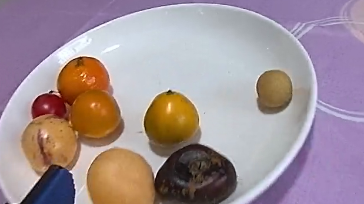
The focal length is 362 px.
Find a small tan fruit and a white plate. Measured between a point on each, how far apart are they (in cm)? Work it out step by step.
Small tan fruit: at (274, 88), depth ≈ 25.8 cm
White plate: at (203, 29), depth ≈ 35.1 cm
Gap across the image ≈ 7.7 cm
Depth gap = 35.1 - 25.8 = 9.3 cm
Straight-line distance = sqrt(gap across the image^2 + depth gap^2) = sqrt(7.7^2 + 9.3^2) = 12.1 cm
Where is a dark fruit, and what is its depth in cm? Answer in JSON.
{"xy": [196, 175], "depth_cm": 20.5}
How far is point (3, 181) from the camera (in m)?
0.21
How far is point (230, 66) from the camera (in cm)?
32.0
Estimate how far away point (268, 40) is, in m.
0.31
